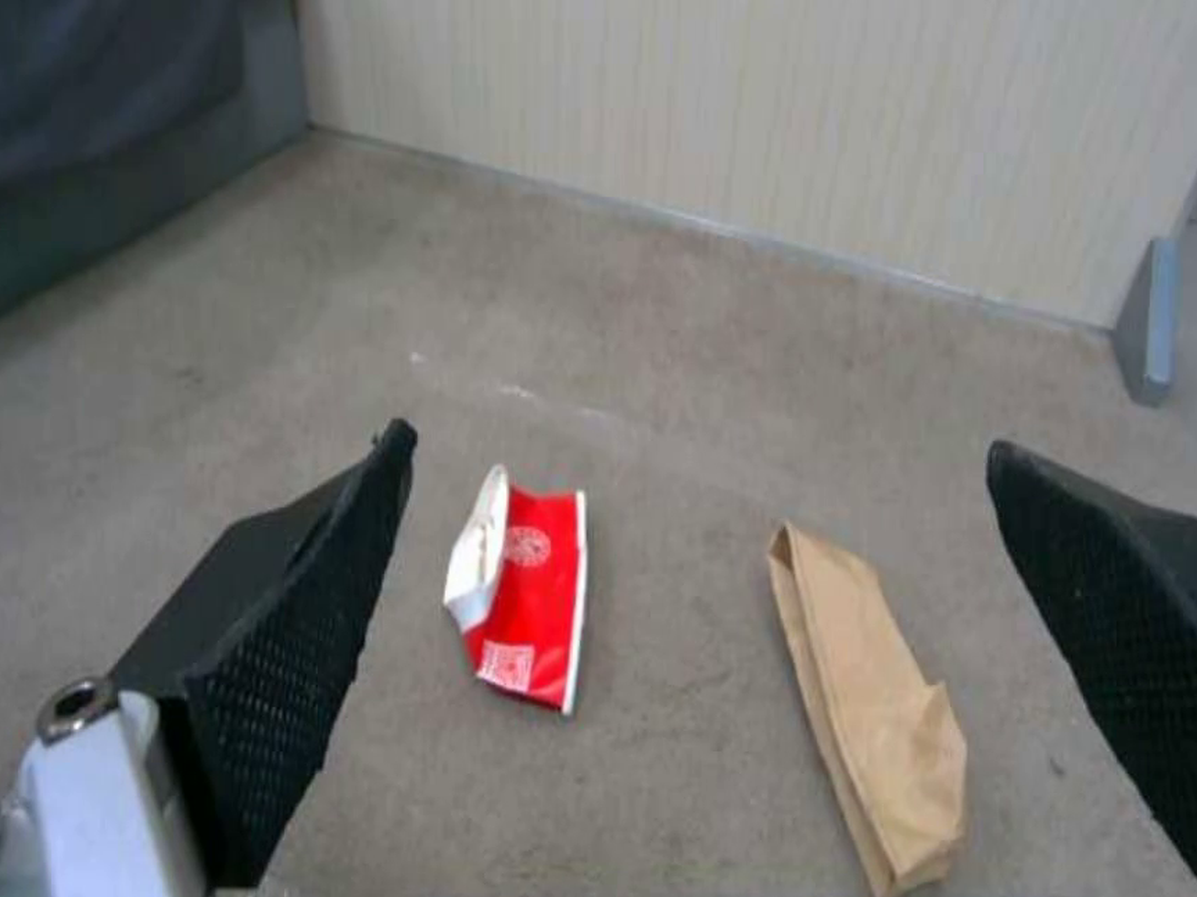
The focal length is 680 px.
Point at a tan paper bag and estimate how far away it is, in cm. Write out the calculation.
Location: (875, 711)
Endpoints: (807, 723), (925, 680)
Apparent size = √((925 - 807)² + (723 - 680)²) = 126 px
Physical size ≈ 8.1 cm
Distance = focal length × physical size / apparent size = 680 × 8.1 / 126 = 43.7 cm
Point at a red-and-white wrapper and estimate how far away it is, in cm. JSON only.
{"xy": [520, 601], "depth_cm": 50.1}
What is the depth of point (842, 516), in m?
0.634
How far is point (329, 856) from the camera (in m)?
0.389
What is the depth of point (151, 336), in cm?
69.1
